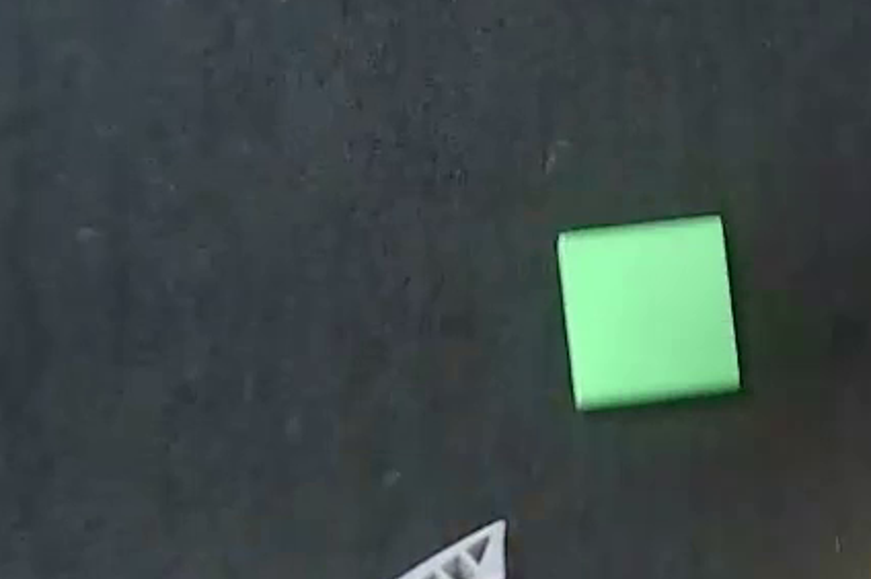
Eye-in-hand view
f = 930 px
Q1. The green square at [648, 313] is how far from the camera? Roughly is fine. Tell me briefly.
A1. The green square at [648, 313] sits 0.19 metres from the camera.

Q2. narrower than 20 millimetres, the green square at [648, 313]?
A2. No

